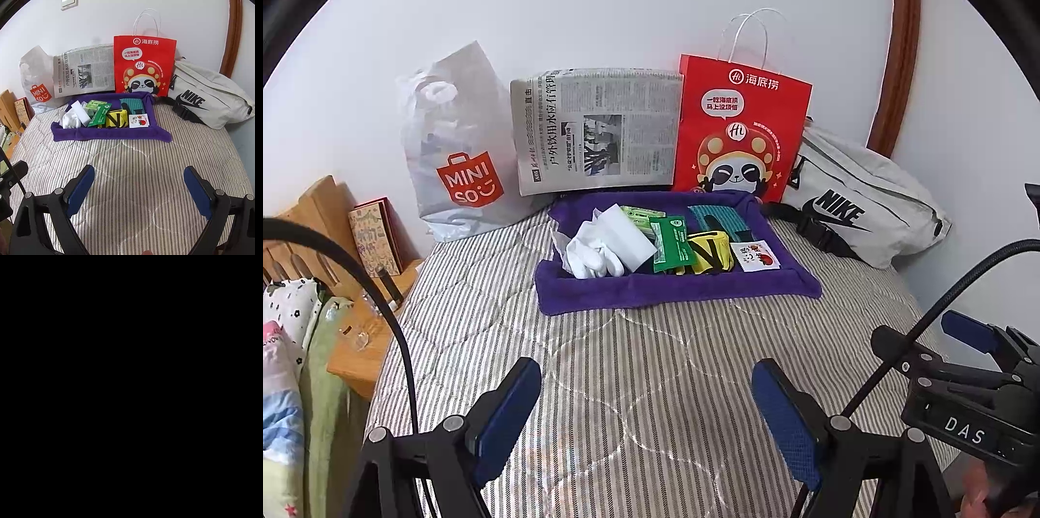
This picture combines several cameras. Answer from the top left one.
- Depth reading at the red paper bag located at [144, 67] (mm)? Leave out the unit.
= 419
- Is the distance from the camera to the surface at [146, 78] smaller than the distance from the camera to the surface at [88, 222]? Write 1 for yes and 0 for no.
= 0
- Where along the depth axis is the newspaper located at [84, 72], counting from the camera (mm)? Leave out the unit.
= 443
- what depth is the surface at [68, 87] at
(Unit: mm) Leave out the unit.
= 450
